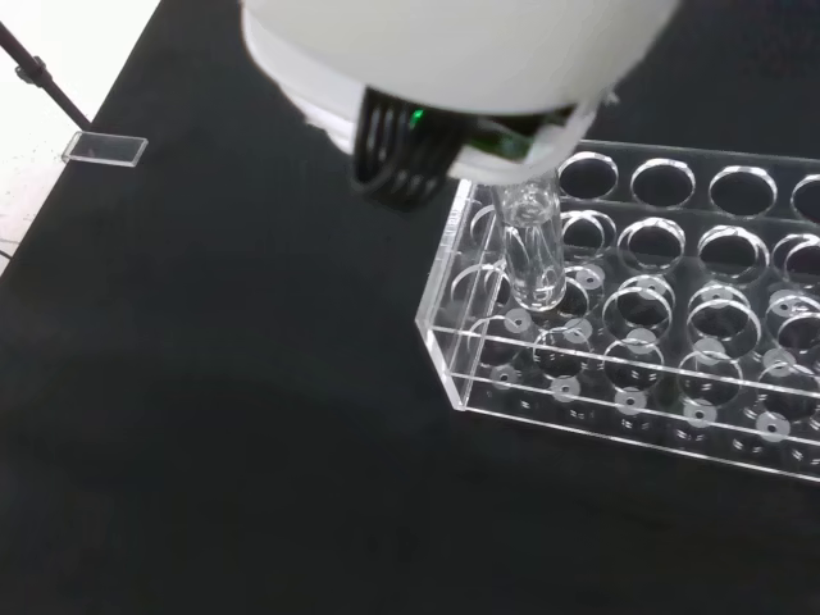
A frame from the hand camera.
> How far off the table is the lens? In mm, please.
284 millimetres.
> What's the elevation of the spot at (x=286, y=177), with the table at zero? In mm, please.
0 millimetres.
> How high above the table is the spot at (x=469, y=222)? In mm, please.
66 millimetres.
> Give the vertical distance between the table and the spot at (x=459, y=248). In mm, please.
69 millimetres.
